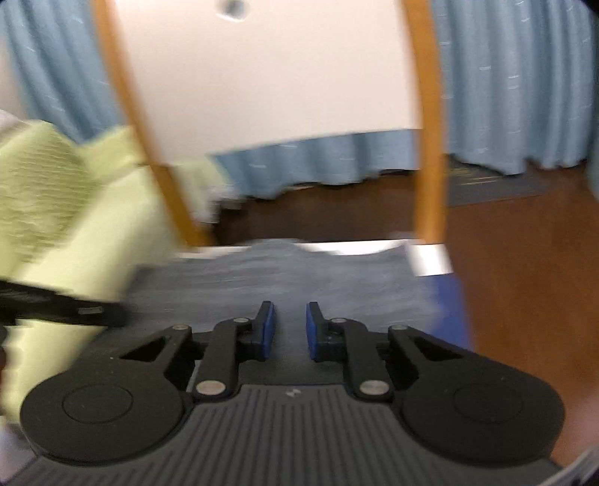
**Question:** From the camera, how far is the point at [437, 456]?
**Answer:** ~3.3 centimetres

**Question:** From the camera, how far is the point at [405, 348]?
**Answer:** ~7.2 centimetres

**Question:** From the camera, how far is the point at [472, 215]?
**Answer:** ~87.7 centimetres

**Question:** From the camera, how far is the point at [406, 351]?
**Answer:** ~7.1 centimetres

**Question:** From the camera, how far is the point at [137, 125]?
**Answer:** ~28.7 centimetres

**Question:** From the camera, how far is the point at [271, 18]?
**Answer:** ~20.4 centimetres

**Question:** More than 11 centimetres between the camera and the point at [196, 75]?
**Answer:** Yes

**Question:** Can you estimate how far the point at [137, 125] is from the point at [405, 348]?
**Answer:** ~35.4 centimetres

